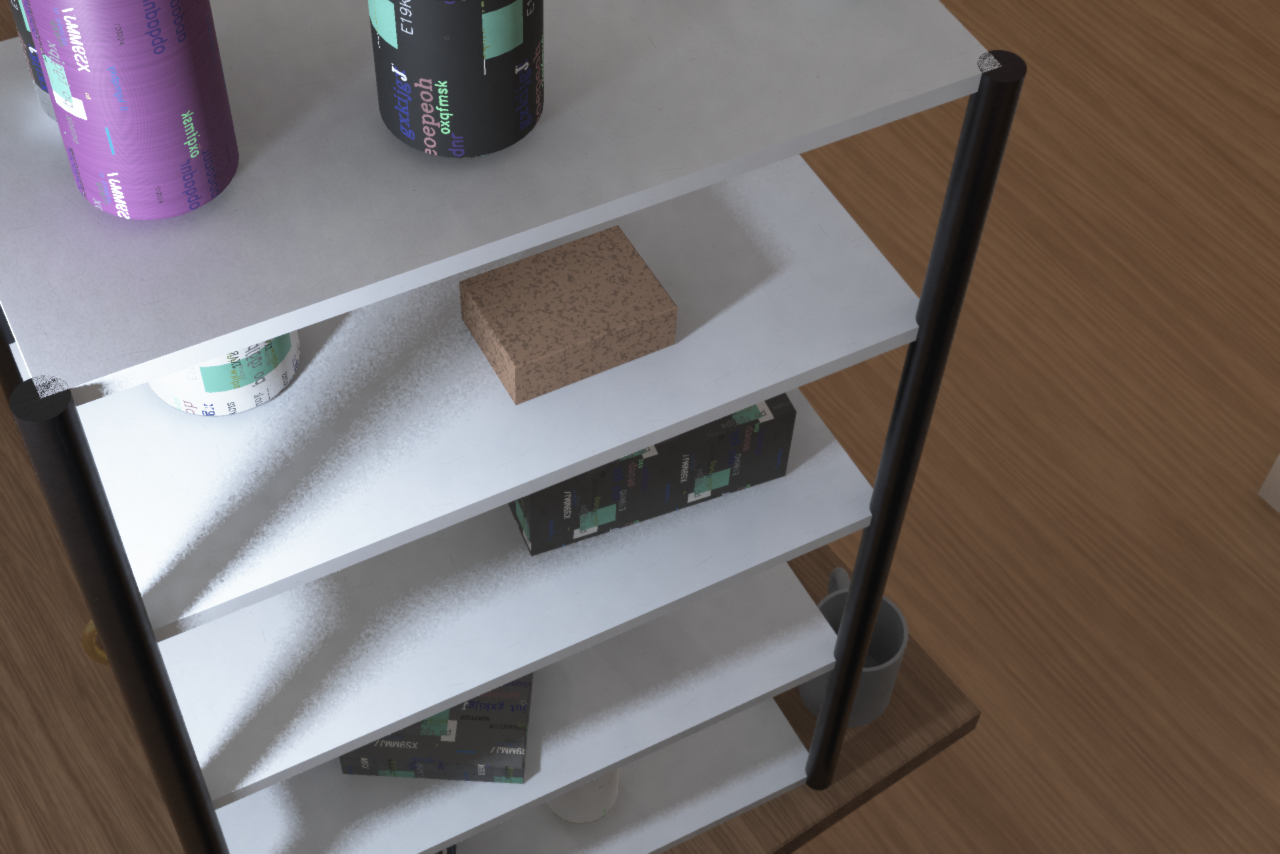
The spot at pixel [970, 93] is at a depth of 76 cm.
The box at [567, 313] lies at roughly 84 cm from the camera.
Depth-wise, of the spot at pixel [1112, 687] and the spot at pixel [1122, 316], the nearer is the spot at pixel [1112, 687].
